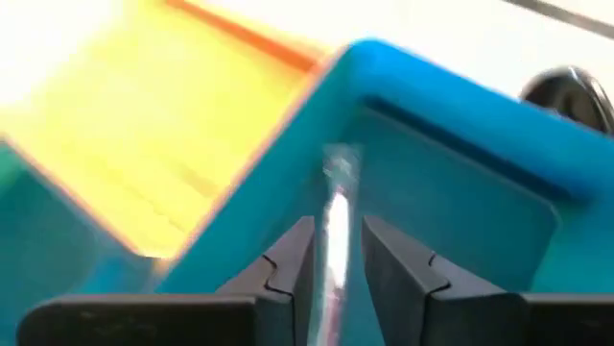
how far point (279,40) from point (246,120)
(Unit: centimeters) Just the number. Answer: 7.5
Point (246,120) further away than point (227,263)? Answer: yes
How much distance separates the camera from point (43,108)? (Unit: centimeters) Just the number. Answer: 28.6
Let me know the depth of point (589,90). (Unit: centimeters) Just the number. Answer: 19.9
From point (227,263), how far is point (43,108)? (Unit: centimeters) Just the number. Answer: 24.6
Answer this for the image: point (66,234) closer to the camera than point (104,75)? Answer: yes
